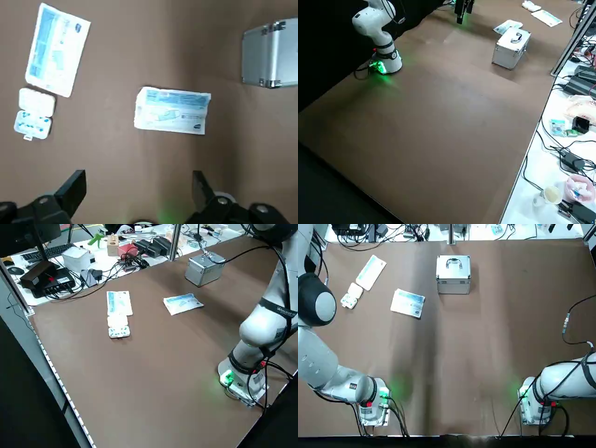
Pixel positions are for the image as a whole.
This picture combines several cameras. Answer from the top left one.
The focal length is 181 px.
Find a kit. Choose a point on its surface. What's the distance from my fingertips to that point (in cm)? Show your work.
Where the fingertips would meet: pixel (140, 173), depth ≈ 15.6 cm
Kit: pixel (272, 58), depth ≈ 43.3 cm
Forward = object depth − fingertip depth = 43.3 − 15.6 = 27.7 cm
Right of the fingertips ≈ 30.5 cm
Down from the fingertips ≈ -18.5 cm
Straight-line distance = √(forward² + right² + down²) = √(27.7² + 30.5² + (-18.5)²) = 45.2 cm
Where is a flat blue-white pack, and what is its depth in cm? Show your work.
Pixel: (172, 111)
Edge pixels: (134, 106), (206, 114)
Size in pixels = √((206 − 134)² + (114 − 106)²) = 72 px
Actual size ≈ 24.5 cm
Distance from the camera = focal length × actual size ÷ size in pixels = 181 × 24.5 ÷ 72 = 61.6 cm
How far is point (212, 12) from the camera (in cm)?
54.0
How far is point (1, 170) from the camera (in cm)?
66.1
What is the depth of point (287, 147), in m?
0.66
